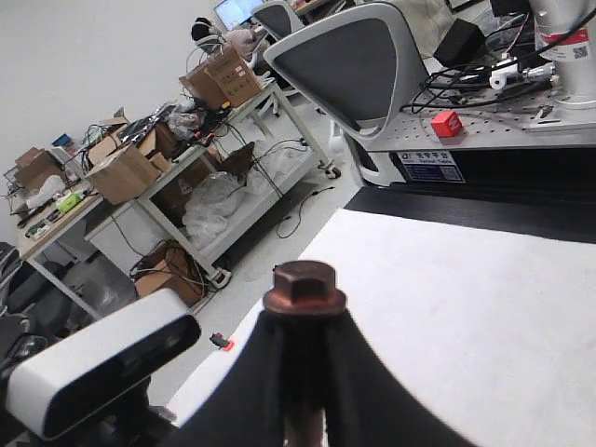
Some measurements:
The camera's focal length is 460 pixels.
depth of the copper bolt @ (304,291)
0.10 meters from the camera.
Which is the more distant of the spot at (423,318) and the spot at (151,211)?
The spot at (151,211), it's more distant.
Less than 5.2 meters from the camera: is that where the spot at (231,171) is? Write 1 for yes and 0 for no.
1
